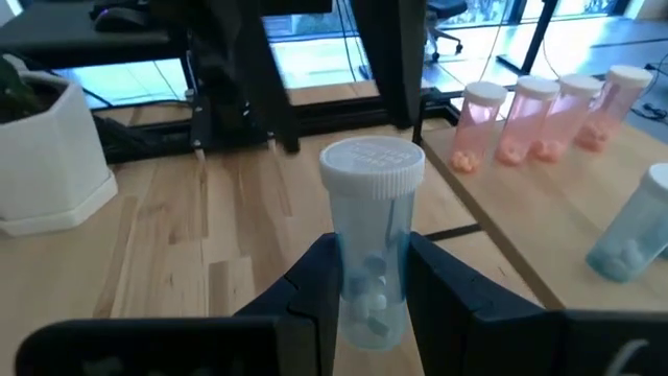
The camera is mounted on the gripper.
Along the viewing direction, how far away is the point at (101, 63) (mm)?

739mm

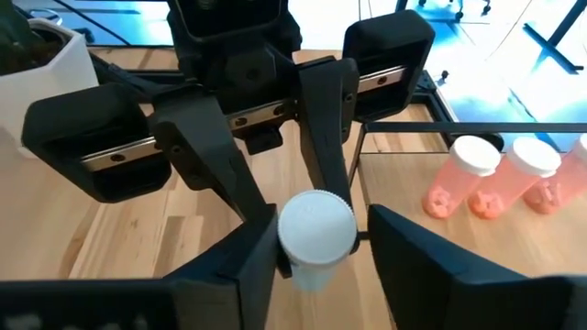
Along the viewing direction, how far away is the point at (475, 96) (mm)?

2000mm

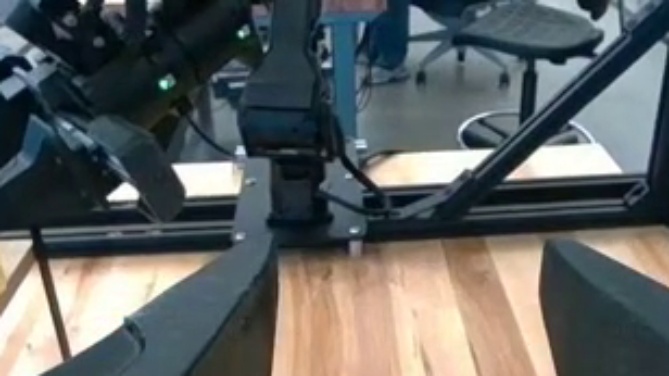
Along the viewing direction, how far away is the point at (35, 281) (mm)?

654mm

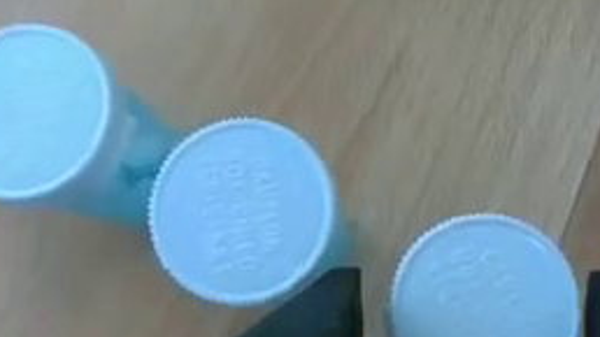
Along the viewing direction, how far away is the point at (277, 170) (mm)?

107mm

